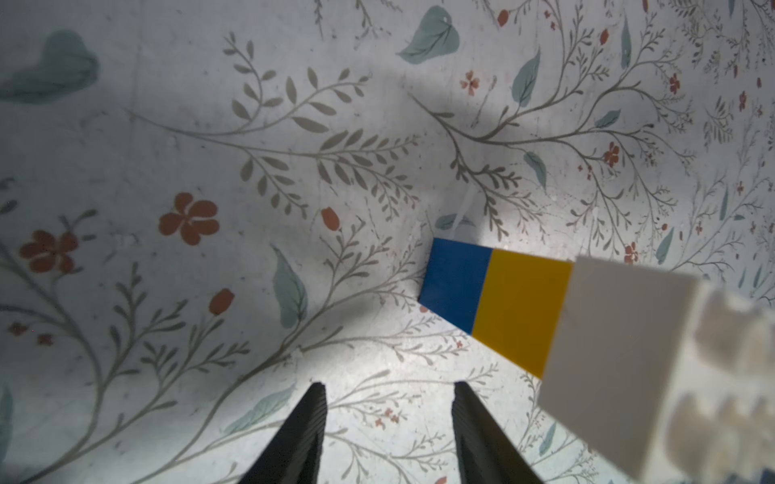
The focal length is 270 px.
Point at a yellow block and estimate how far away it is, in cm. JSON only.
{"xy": [526, 281], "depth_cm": 8.5}
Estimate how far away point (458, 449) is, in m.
0.09
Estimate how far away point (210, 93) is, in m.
0.09
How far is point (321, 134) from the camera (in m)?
0.11
